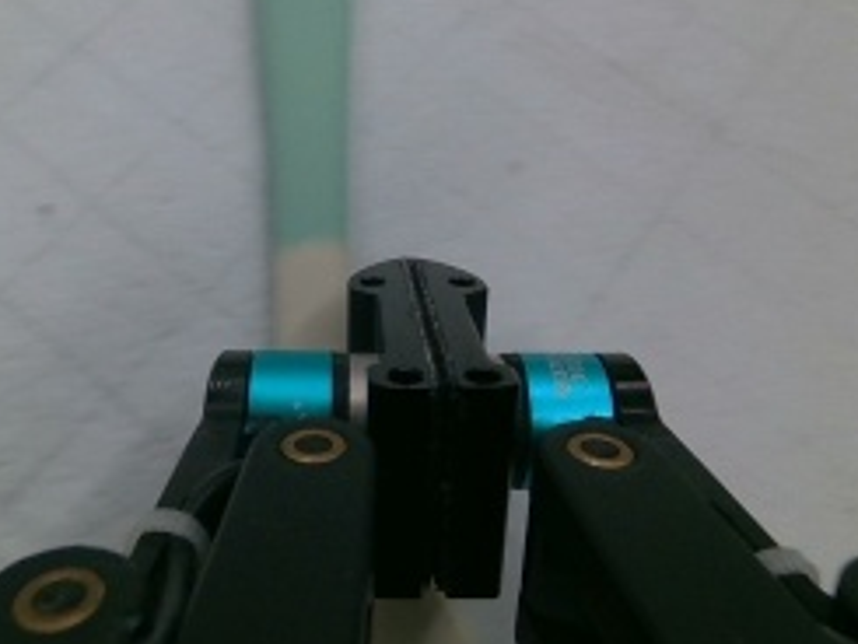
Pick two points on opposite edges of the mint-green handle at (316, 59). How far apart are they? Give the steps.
True span ≈ 1.5 cm
Opposite edges: (260, 59), (348, 59)
Span in the image = 348 - 260 = 88 px
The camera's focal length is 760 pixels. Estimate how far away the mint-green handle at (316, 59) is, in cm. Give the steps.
Distance = focal length * true span / span in the image = 760 * 1.5 / 88 = 13.0 cm
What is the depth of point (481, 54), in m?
0.135
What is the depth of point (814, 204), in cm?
12.8
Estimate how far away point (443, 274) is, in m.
0.096
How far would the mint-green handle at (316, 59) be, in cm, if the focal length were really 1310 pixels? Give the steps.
Distance = focal length * true span / span in the image = 1310 * 1.5 / 88 = 22.3 cm
